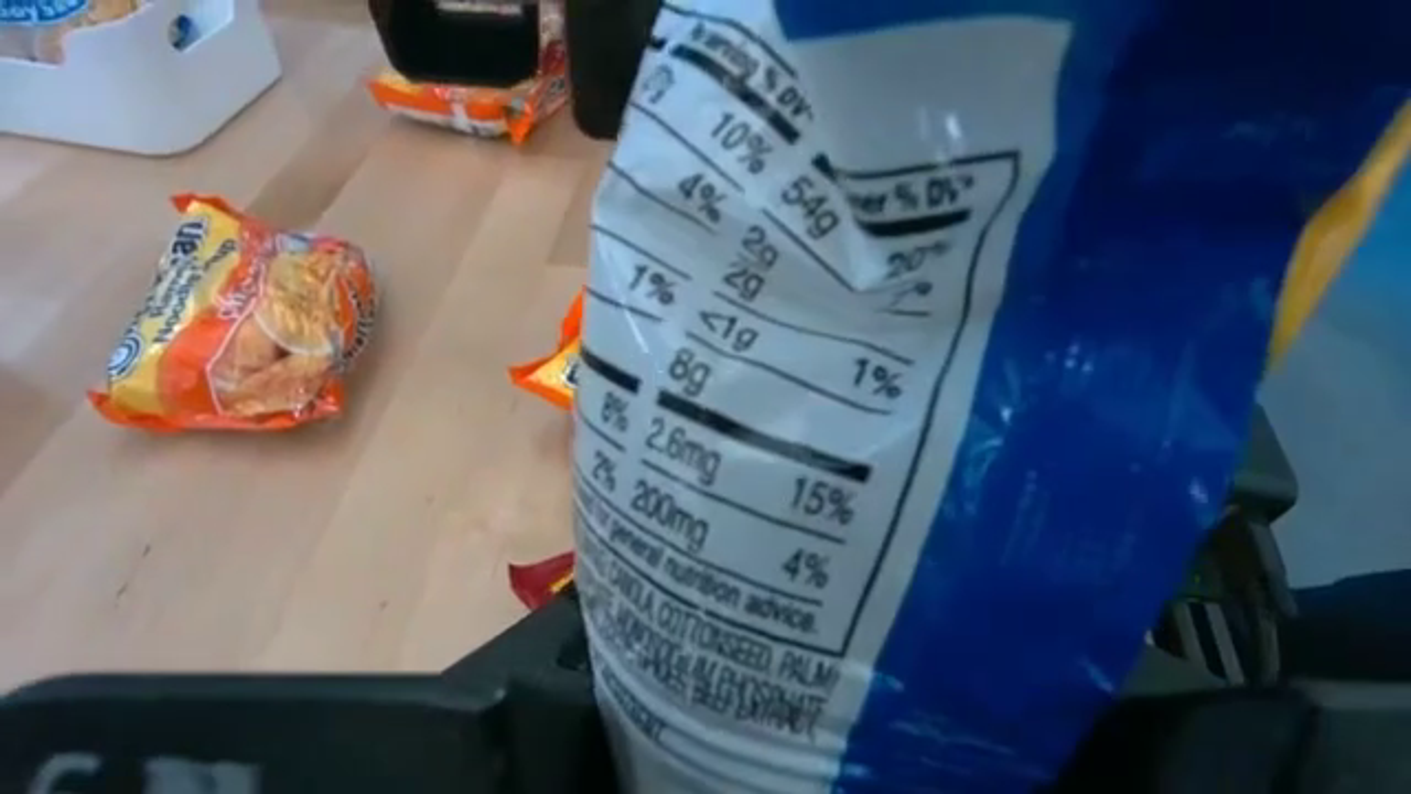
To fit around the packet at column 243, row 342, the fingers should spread 9.2 centimeters.
